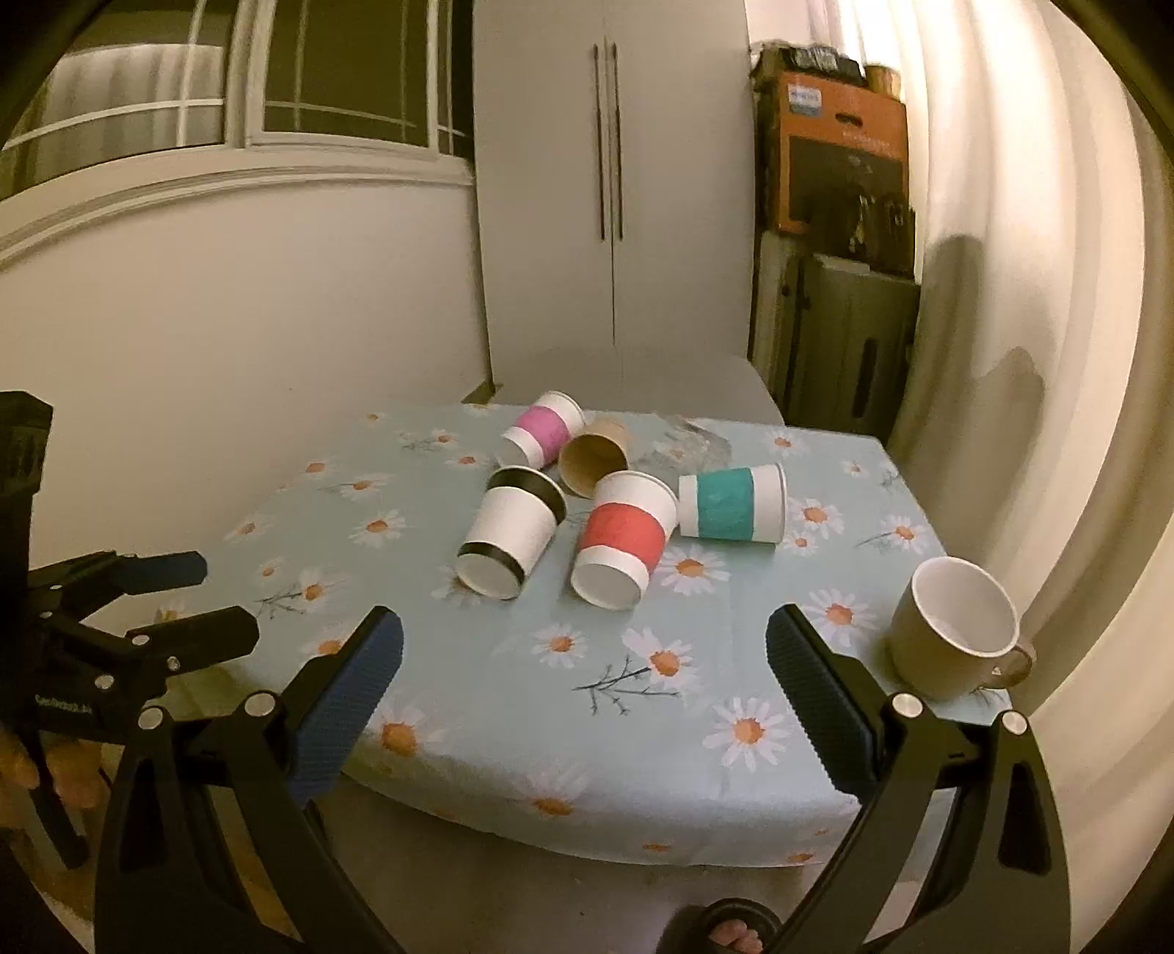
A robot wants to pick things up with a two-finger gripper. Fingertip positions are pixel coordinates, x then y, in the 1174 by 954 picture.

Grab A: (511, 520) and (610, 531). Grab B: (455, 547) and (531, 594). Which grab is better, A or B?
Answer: B

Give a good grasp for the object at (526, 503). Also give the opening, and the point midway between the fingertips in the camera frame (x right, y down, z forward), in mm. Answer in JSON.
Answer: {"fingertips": [[463, 528], [560, 542]], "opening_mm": 83, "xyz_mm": [-56, 38, 354]}

